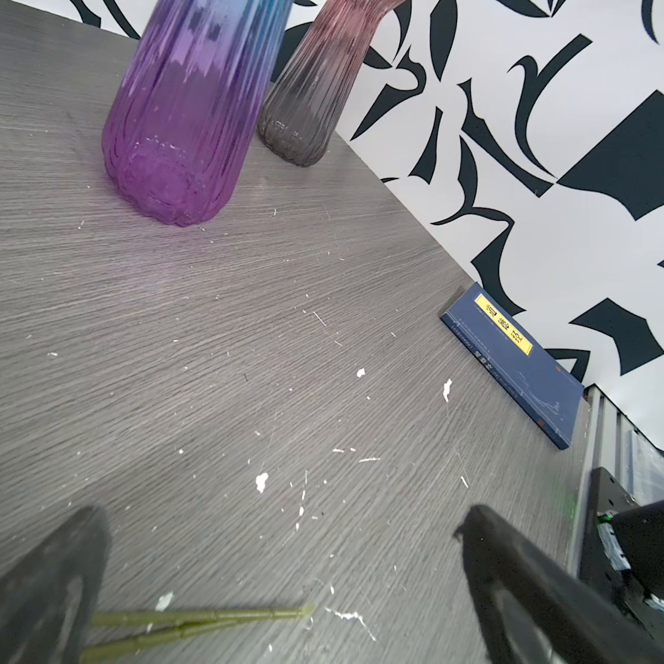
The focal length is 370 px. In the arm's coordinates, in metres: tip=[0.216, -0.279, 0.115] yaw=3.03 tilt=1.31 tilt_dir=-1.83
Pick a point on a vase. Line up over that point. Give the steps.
Vase: at (217, 45)
Where the gripper would land: (158, 612)
Offset right in the picture ≈ -0.059 m, after correcting for the viewing angle (in raw pixels, the point is right of the landing spot)
Offset up in the picture ≈ 0.269 m
Picture right, in the arm's axes = (cos(yaw), sin(yaw)) = (cos(3.03), sin(3.03)) = (-0.994, 0.111)
Picture up, in the arm's axes = (-sin(yaw), cos(yaw)) = (-0.111, -0.994)
Move = offset right × picture right + offset up × picture up = -0.059 × (-0.994, 0.111) + 0.269 × (-0.111, -0.994) = (0.029, -0.274) m
Target = tip + move = (0.216, -0.279) + (0.029, -0.274) = (0.245, -0.553) m
Length of the move = √(0.029² + (-0.274)²) = 0.276 m
Lined up before the move (within 0.02 m)? 0.276 ≥ 0.02, so no
